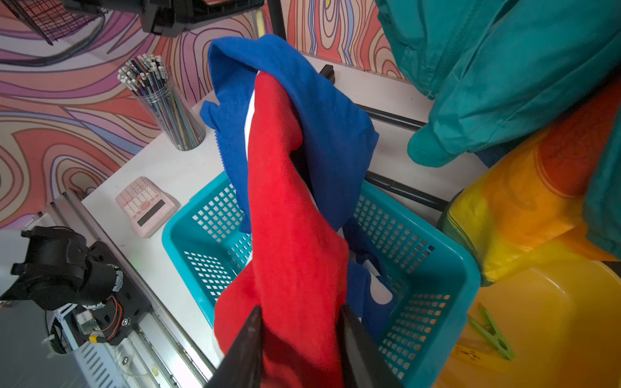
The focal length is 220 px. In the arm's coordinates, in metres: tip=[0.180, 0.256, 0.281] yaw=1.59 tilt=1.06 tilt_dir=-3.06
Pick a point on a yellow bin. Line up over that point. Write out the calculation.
Yellow bin: pixel (554, 319)
Going straight down, the gripper lands at: (321, 341)
Offset right in the image ≈ 0.319 m
Offset up in the image ≈ 0.026 m
Image right, in the arm's axes = (cos(yaw), sin(yaw)) = (cos(1.59), sin(1.59)) = (-0.019, 1.000)
Image up, in the arm's axes = (-sin(yaw), cos(yaw)) = (-1.000, -0.019)
Move = offset right · image right + offset up · image up = 0.319 · (-0.019, 1.000) + 0.026 · (-1.000, -0.019) = (-0.032, 0.319) m
New position = tip + move = (0.180, 0.256) + (-0.032, 0.319) = (0.148, 0.575) m
Distance to move = √((-0.032)² + 0.319²) = 0.321 m
Lined up to begin with (within 0.02 m)? 0.321 ≥ 0.02, so no
